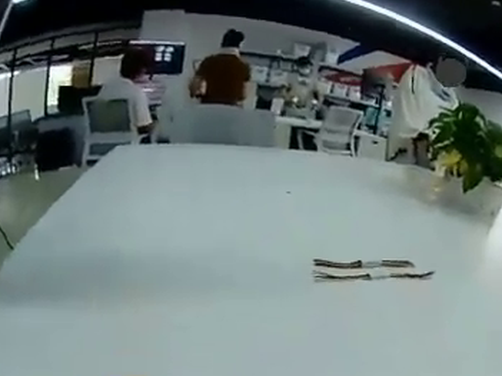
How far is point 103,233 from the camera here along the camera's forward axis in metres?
0.423

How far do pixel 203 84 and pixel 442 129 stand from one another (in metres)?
2.111

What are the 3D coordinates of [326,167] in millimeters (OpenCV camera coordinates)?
(249, -70, 991)

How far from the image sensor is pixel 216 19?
5229mm

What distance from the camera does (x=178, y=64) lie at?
3156 mm

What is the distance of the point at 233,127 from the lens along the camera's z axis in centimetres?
126.3

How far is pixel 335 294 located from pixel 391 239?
8.69 inches

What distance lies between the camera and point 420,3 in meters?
3.413

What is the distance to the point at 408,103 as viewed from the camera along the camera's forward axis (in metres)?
1.517

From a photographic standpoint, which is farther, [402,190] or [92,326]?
[402,190]

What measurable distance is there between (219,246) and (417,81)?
1.646 metres

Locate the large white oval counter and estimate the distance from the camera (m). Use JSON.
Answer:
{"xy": [228, 323], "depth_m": 0.263}

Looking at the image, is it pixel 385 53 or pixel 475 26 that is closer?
pixel 475 26

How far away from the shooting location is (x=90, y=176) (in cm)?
71.2

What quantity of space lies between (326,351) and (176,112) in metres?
1.176

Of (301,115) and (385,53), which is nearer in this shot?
(301,115)

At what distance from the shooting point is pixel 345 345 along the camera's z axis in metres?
0.238

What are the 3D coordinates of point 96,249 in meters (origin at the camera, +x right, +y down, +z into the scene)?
(-0.219, 0.071, 0.378)
